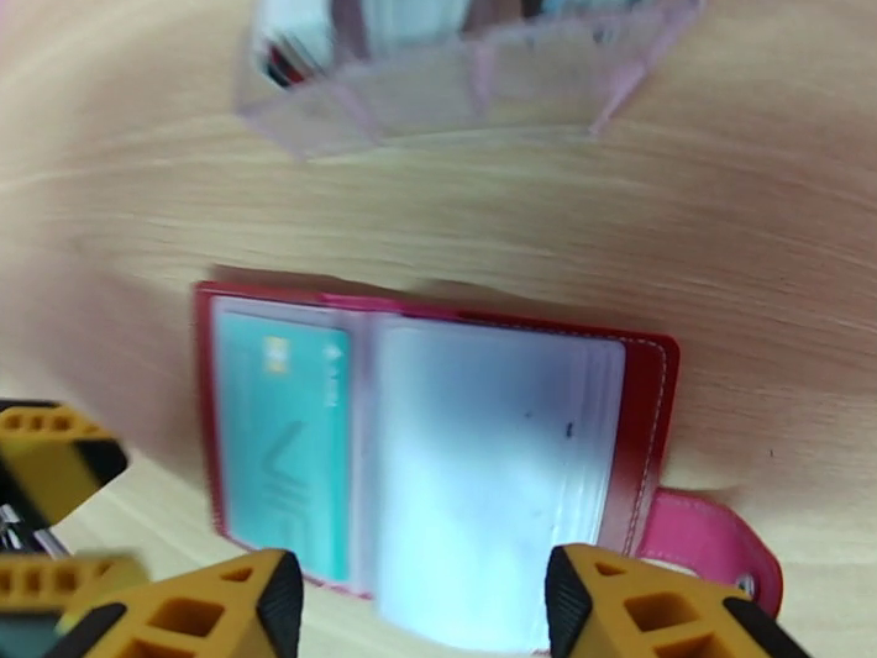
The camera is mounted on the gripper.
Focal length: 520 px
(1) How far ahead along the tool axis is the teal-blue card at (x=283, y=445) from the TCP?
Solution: It's 2.6 inches.
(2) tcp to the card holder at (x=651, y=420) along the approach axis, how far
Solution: The card holder at (x=651, y=420): 1.3 inches.
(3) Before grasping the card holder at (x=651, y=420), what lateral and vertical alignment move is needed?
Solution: Jog 2.2 inches right and 0.4 inches up.
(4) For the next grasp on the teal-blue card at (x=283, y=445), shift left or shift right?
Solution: Left, judging by the image.
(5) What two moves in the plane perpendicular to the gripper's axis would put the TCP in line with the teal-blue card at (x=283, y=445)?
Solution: The gripper should go 1.8 inches left and 1.0 inches down.
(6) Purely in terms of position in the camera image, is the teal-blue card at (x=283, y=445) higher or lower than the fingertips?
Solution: In the camera image, the teal-blue card at (x=283, y=445) appears higher than the fingertips.
